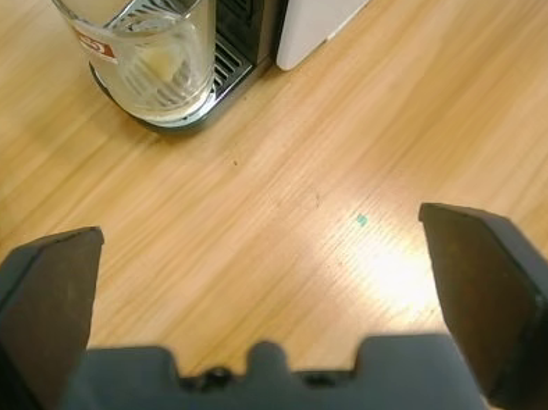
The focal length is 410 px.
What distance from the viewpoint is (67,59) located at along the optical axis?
28.1 centimetres

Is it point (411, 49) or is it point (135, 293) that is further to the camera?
point (411, 49)

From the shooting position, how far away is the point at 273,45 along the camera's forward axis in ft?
0.874

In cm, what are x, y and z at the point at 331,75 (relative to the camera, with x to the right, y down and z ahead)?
(4.0, -8.9, 30.5)

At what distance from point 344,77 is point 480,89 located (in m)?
0.101

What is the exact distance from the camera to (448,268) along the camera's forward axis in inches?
4.19

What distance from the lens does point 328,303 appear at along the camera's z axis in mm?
264

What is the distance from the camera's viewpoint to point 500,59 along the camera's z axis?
1.076ft

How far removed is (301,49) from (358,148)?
0.074 meters

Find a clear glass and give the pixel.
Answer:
(135, 17)

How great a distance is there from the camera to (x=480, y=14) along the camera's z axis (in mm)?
335

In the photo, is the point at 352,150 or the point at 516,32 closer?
the point at 352,150

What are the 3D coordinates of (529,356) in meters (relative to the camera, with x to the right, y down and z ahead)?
(0.048, 0.029, 0.077)

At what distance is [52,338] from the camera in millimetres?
84

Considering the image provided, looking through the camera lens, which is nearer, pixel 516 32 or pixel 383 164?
pixel 383 164

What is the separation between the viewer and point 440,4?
0.332 m

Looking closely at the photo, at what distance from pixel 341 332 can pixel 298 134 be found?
13.6cm

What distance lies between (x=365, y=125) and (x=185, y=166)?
12.7 centimetres
